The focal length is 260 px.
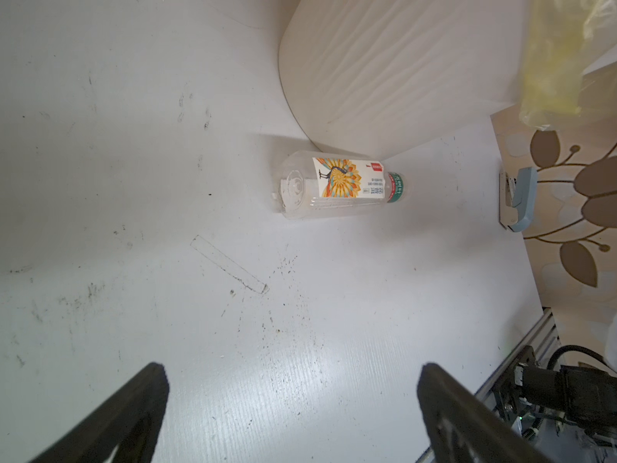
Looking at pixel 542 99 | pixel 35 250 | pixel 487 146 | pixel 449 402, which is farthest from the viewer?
pixel 487 146

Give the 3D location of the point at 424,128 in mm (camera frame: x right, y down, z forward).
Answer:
(120, -100, 277)

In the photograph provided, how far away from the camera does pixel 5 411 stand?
0.151 meters

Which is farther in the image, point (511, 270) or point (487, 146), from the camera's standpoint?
point (487, 146)

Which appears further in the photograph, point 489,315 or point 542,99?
point 489,315

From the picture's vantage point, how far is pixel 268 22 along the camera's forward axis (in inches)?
13.17

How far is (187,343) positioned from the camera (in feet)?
0.712

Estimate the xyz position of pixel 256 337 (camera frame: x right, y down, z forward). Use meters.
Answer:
(-0.053, 0.098, 0.254)

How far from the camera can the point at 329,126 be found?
308 mm

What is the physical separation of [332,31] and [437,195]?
352 mm

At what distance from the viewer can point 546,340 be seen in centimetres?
68.0

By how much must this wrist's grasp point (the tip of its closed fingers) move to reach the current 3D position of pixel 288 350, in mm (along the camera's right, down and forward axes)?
(-16, 66, 177)

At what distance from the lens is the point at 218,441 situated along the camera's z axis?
0.716ft

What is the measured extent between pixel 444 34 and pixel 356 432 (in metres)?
0.372

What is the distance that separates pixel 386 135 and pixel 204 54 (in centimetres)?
21.5

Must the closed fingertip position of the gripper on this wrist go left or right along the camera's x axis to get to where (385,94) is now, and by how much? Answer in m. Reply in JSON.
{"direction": "right", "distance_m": 0.079}

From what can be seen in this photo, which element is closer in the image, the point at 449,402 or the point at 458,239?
the point at 449,402

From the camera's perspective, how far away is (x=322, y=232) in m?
0.326

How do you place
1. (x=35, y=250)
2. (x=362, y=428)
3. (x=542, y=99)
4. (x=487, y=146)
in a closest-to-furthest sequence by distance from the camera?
(x=35, y=250)
(x=542, y=99)
(x=362, y=428)
(x=487, y=146)

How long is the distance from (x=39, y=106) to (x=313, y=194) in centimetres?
22.7

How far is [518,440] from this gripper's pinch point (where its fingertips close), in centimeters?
6.4

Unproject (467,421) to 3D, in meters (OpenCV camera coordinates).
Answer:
(0.042, 0.047, 0.071)

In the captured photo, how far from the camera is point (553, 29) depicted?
16.9 cm

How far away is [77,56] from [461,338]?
613mm

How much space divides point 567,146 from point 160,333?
37.08 inches

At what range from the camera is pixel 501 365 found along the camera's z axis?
53.1cm

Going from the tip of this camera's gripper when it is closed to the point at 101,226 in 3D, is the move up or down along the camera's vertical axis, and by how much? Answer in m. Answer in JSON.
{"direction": "up", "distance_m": 0.055}
